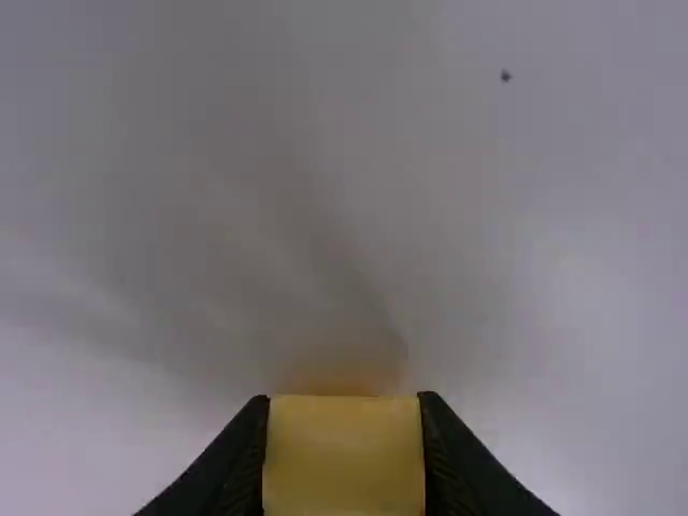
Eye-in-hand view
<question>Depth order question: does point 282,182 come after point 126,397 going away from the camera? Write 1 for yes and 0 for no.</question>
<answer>0</answer>
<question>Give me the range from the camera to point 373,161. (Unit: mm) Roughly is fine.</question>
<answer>71</answer>
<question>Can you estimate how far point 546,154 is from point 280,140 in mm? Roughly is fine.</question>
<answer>45</answer>
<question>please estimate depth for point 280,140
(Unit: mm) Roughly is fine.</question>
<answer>68</answer>
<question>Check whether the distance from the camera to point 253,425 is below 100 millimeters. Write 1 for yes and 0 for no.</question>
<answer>1</answer>
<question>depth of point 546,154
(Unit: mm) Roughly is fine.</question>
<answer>71</answer>
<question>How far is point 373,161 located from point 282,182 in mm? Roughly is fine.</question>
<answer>16</answer>
